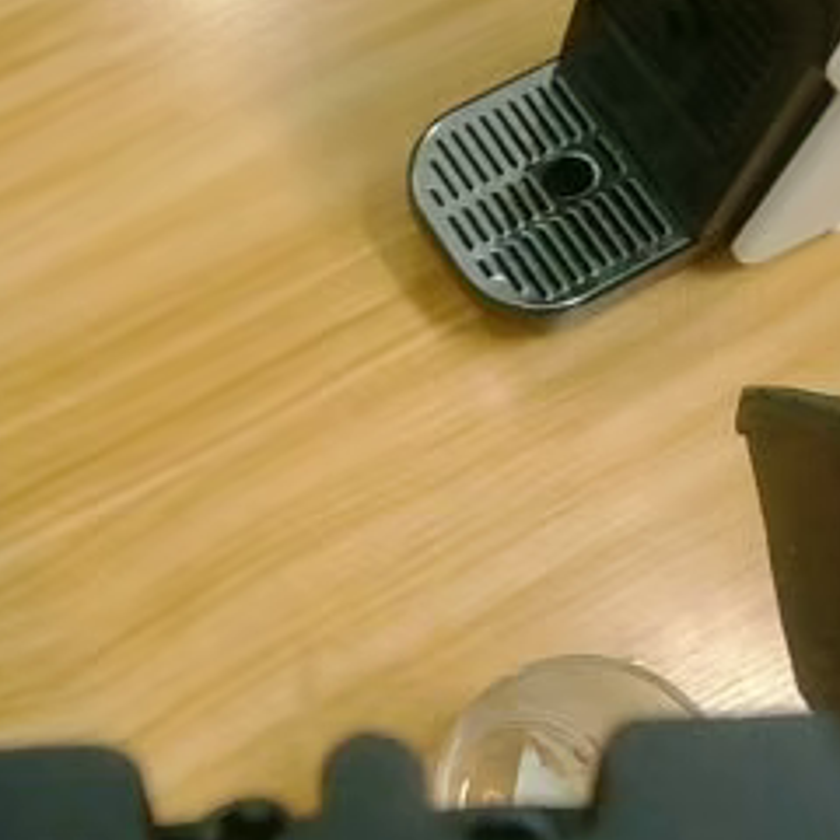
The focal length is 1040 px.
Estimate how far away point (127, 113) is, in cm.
38.3
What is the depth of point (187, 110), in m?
0.385
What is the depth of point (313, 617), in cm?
33.5
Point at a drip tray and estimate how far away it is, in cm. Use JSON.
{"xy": [537, 204], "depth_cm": 35.1}
